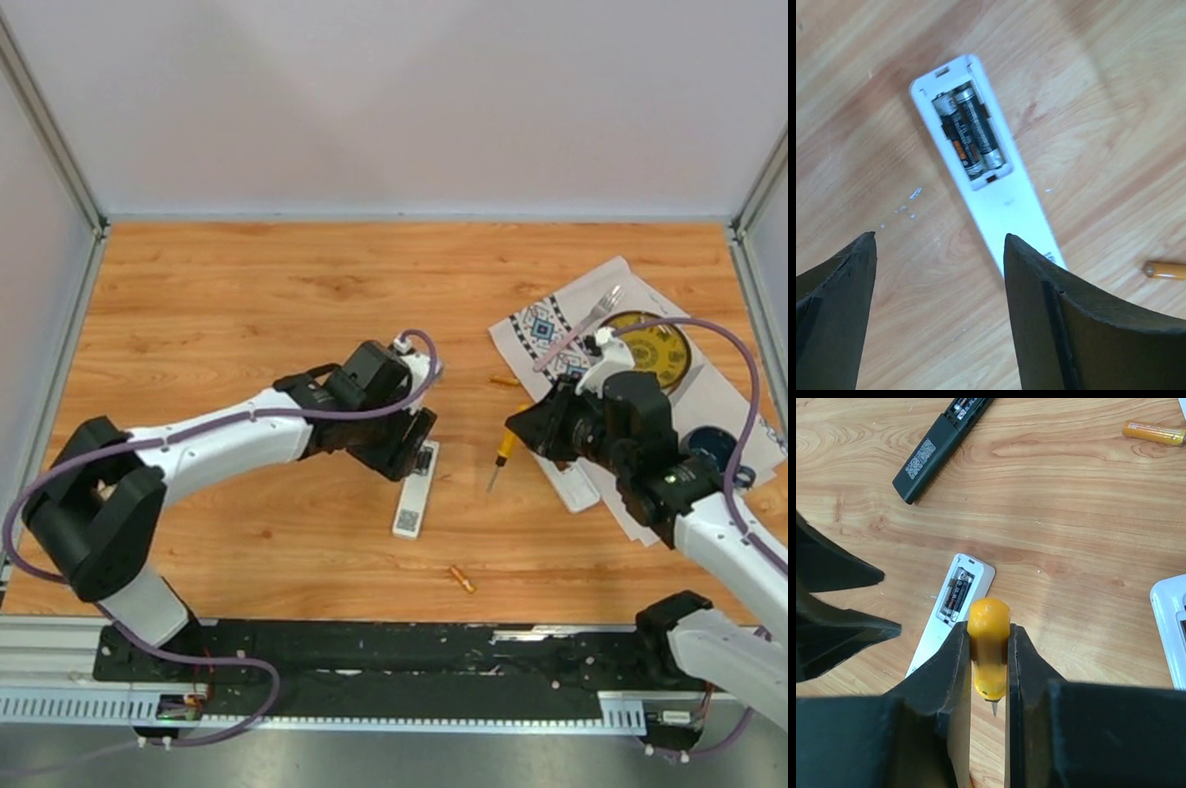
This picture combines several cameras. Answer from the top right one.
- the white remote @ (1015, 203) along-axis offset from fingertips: 3 cm
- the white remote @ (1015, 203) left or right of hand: right
